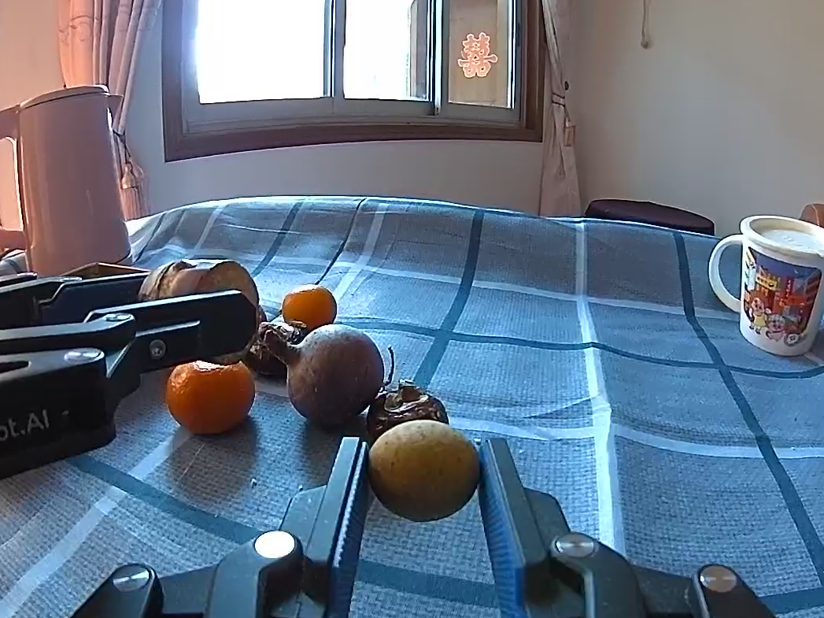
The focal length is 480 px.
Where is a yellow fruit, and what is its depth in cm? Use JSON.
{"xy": [424, 468], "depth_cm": 10.7}
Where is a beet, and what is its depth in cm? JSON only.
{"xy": [337, 362], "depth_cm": 22.0}
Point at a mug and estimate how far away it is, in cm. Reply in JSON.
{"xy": [792, 259], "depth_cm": 28.1}
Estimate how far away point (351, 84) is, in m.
1.581
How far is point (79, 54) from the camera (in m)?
0.792
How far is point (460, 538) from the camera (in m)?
0.175
